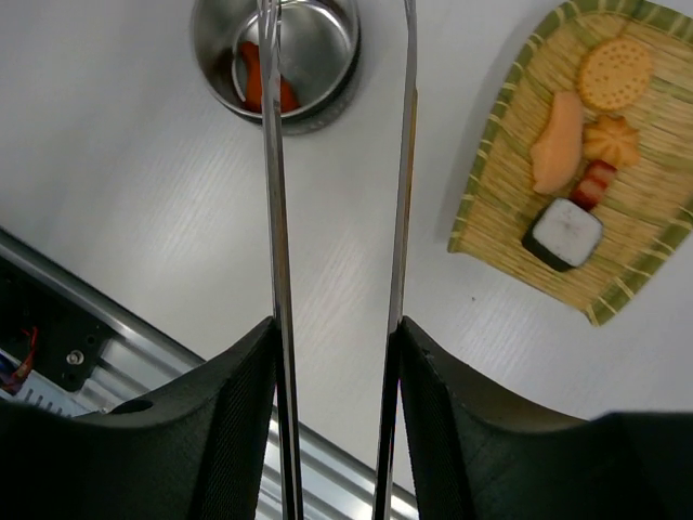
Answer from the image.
Prompt: I'm wondering whether the food seen at column 557, row 152 is less wide than 2 cm.
a) No b) Yes
Response: a

Prompt: How far are the steel bowl seen at column 321, row 29 and the yellow woven tray seen at column 645, row 210 from each other?
a) 41.2 cm b) 28.2 cm
Response: b

Prompt: How long is the food seen at column 557, row 152, as best you can tell?
a) 7.3 cm b) 1.6 cm c) 3.4 cm
Response: a

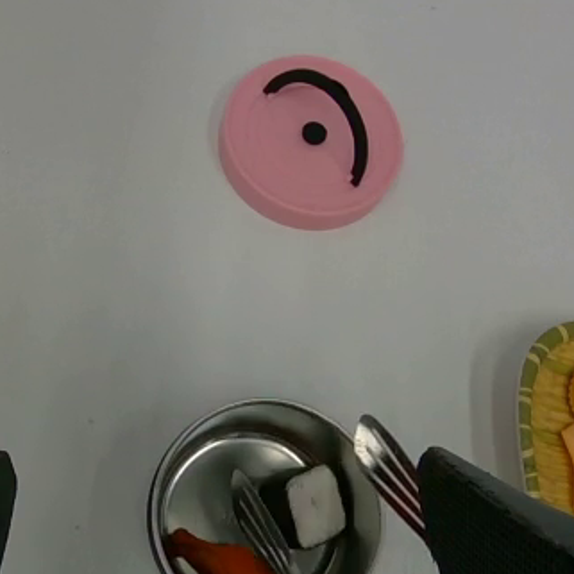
Prompt: I'm wondering whether the pink lid seen at column 310, row 133 is less wide than 20 cm.
a) Yes b) No
Response: a

Prompt: How far are the pink lid seen at column 310, row 133 and the steel bowl seen at column 258, row 437 from each other?
a) 13.0 cm b) 20.6 cm c) 32.7 cm d) 51.7 cm
Response: b

